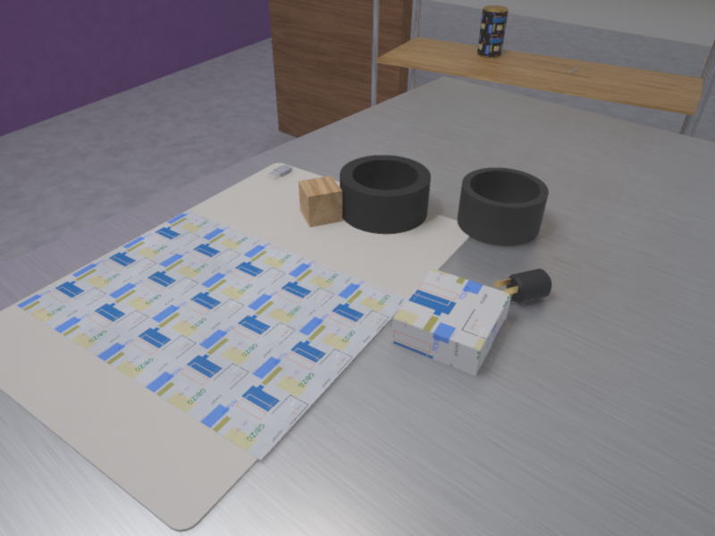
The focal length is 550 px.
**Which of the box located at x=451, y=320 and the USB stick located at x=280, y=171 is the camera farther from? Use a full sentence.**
Between the USB stick located at x=280, y=171 and the box located at x=451, y=320, the one that lies farther from the camera is the USB stick.

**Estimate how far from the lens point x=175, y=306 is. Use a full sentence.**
From the look of it, point x=175, y=306 is 20 inches from the camera.

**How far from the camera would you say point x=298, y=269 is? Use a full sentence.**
From the lens, point x=298, y=269 is about 22 inches away.

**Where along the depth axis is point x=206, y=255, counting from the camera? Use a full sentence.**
Point x=206, y=255 has a depth from the camera of 23 inches.

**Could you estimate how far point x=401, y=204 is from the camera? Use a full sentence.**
Along the camera's viewing axis, point x=401, y=204 is 23 inches out.

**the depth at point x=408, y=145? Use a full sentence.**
The photo places point x=408, y=145 at a depth of 32 inches.

